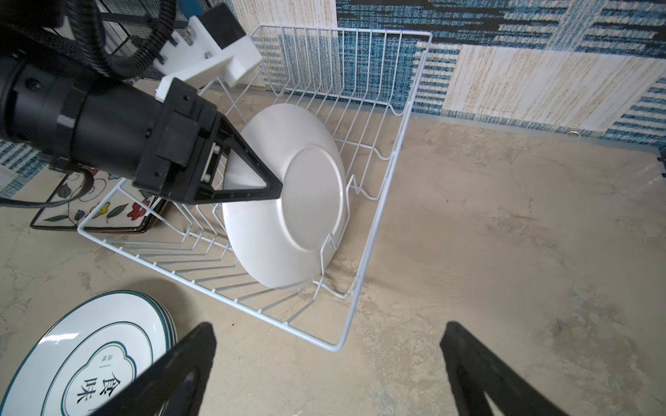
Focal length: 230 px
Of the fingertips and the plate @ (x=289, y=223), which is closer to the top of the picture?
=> The plate @ (x=289, y=223).
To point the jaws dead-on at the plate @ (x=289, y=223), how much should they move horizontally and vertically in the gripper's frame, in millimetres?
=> Left: 42mm, then down: 32mm.
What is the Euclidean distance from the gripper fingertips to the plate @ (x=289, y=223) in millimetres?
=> Approximately 149mm.
